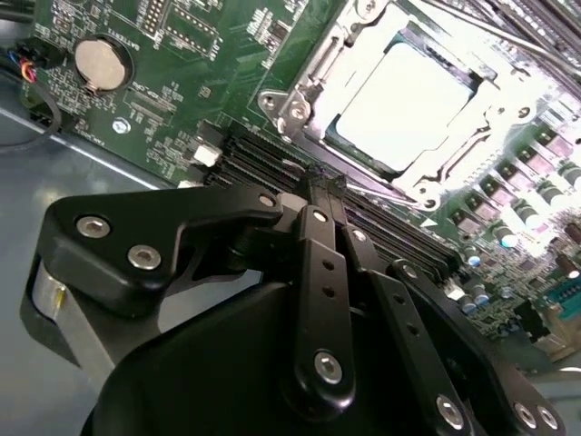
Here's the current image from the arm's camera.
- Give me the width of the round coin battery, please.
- Approximately 2.4 centimeters.
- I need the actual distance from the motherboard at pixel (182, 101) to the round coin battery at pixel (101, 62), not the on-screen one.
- Approximately 3.4 centimeters.
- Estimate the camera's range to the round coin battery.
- Approximately 14.4 centimeters.
